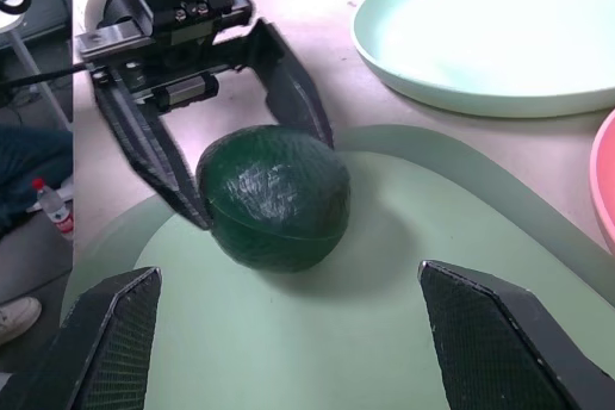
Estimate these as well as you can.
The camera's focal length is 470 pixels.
Q1. Can you estimate how wide the avocado actually is? Tell me briefly.
A1. Looks like 5.6 centimeters.

